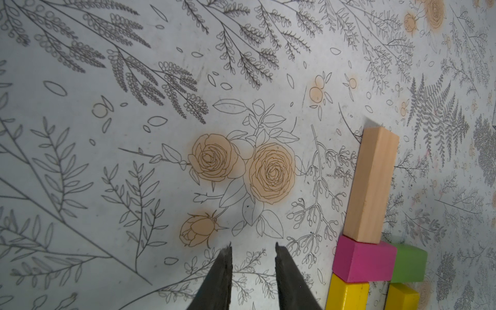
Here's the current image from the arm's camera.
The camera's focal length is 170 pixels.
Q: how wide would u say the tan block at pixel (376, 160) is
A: 3 centimetres
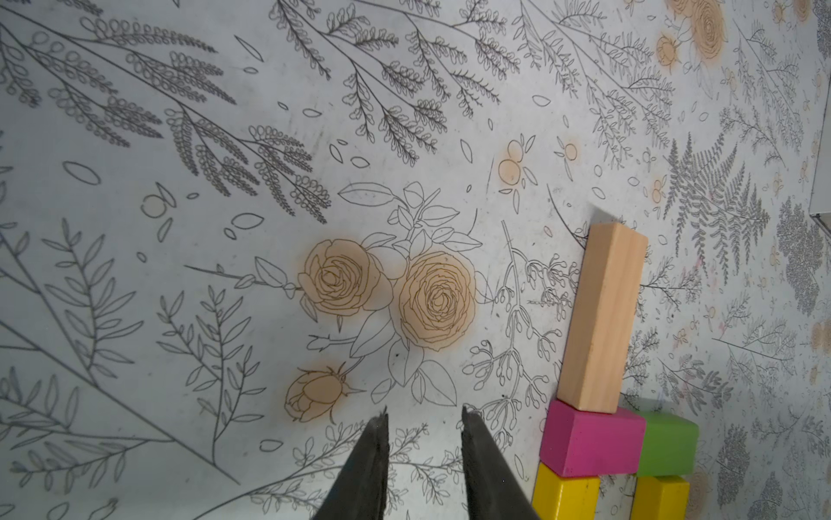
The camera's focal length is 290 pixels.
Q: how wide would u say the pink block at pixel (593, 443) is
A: 3 centimetres
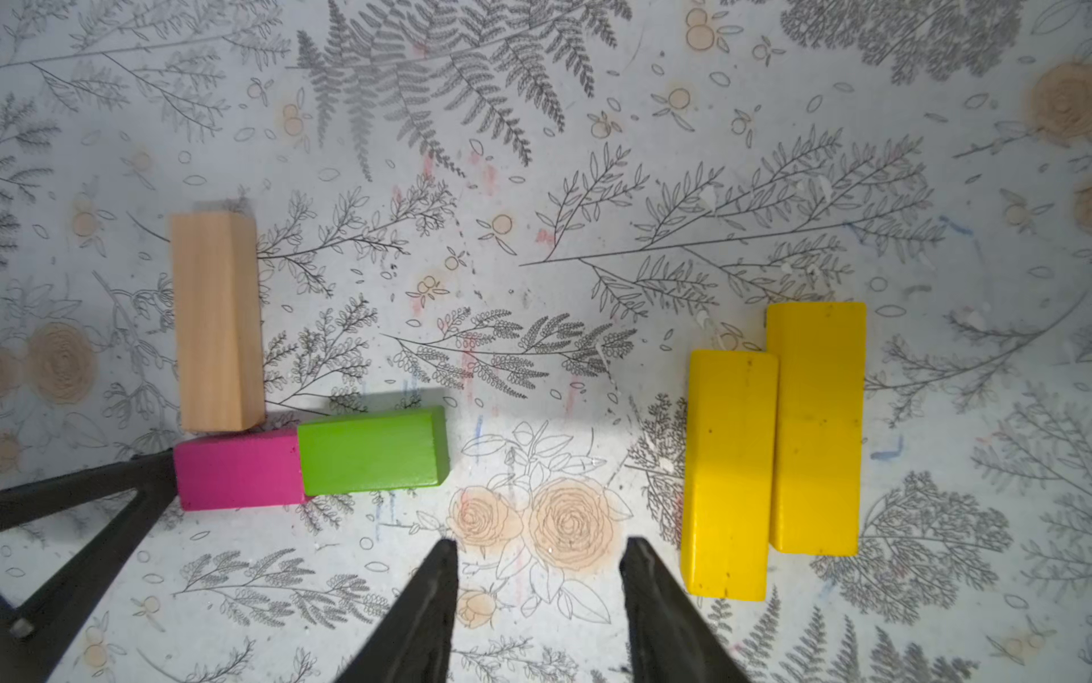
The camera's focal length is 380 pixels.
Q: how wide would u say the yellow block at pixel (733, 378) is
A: 3 centimetres
